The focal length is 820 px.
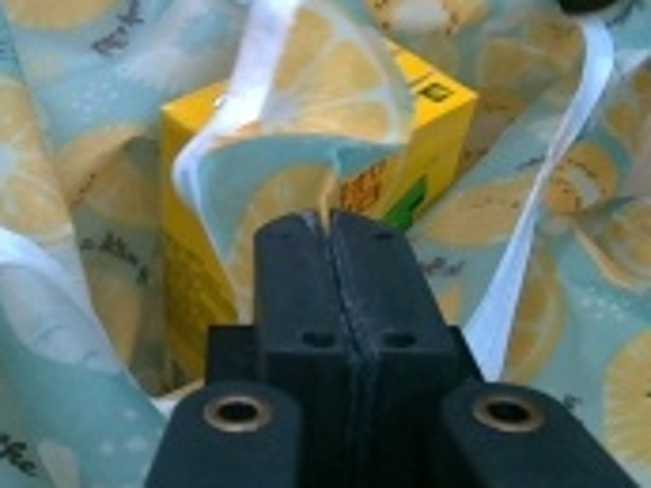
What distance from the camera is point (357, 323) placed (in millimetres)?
87

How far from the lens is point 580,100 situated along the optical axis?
23.6cm

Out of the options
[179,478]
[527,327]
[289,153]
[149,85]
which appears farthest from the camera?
[527,327]

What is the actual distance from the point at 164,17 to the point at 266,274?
0.135 metres

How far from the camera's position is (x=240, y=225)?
0.165 metres

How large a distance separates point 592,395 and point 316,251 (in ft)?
0.498

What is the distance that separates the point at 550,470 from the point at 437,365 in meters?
0.017

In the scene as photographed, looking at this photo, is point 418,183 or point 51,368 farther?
point 418,183

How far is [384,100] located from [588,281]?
108 mm

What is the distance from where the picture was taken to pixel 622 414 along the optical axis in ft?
0.752

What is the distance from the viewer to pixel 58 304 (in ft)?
0.438

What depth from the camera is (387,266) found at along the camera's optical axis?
0.098m

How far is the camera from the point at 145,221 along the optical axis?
8.00 inches

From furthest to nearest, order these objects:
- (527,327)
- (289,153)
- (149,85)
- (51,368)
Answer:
(527,327)
(149,85)
(289,153)
(51,368)

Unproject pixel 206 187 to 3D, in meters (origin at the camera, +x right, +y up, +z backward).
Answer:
(-0.024, 0.012, -0.164)

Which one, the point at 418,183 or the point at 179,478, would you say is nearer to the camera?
the point at 179,478

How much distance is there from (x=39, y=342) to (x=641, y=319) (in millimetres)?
182

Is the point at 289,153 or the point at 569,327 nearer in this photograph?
the point at 289,153

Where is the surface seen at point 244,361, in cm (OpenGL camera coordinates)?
(-0.9, -1.3, -9.2)

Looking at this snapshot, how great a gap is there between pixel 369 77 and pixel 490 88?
7.5 centimetres

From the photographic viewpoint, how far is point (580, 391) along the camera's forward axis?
0.769 feet

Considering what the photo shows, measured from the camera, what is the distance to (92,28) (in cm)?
20.6

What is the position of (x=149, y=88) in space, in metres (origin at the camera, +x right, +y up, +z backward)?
(-0.044, 0.039, -0.200)
